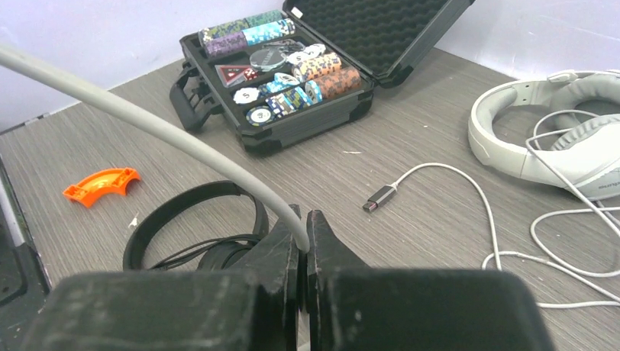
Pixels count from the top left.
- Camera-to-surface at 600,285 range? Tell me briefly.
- Depth: 12.5 inches.
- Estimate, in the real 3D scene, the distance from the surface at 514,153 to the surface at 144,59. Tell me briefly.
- Somewhere around 27.4 inches.
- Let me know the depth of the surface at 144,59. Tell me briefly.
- Approximately 27.2 inches.
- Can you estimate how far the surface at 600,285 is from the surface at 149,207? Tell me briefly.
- About 19.7 inches, straight-line.
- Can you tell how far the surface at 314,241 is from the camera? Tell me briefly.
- Around 4.0 inches.
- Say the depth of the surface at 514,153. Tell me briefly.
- I'd say 14.6 inches.
